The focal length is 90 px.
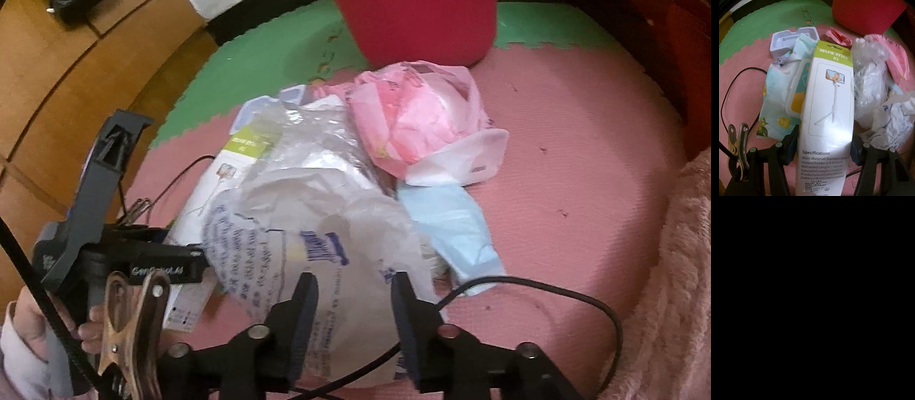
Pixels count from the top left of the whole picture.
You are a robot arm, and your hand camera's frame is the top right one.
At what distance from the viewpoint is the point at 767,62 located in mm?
179

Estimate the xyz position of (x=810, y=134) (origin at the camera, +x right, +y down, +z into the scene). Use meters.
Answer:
(-0.005, 0.028, 0.068)

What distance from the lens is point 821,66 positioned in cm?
8.8

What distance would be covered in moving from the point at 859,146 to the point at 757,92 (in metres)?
0.19

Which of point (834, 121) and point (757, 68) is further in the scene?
point (757, 68)

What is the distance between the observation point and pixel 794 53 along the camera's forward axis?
133mm

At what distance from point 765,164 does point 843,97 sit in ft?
0.64

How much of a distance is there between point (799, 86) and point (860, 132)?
132 mm

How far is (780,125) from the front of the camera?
0.12 meters

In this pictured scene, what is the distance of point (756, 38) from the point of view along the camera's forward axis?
0.673 ft

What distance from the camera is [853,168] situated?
13.2 cm

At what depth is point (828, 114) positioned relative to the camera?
75mm

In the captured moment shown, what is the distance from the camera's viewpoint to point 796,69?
0.461 feet

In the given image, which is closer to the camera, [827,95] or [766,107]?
[827,95]

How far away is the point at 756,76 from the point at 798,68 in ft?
0.36

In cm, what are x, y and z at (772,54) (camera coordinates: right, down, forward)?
(-9.7, -9.3, 16.6)

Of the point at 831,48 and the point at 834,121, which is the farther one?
the point at 831,48
